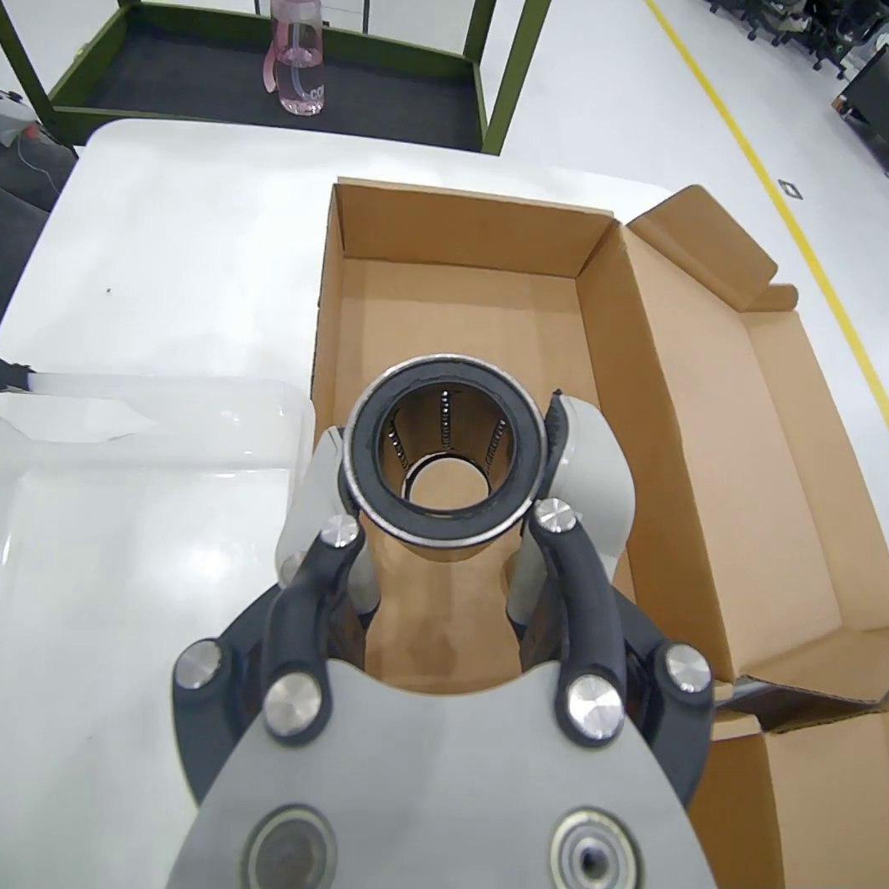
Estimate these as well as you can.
Question: Can I get the width of the steel bearing @ <446, 374>, in millimeters?
Answer: 52 mm, roughly.

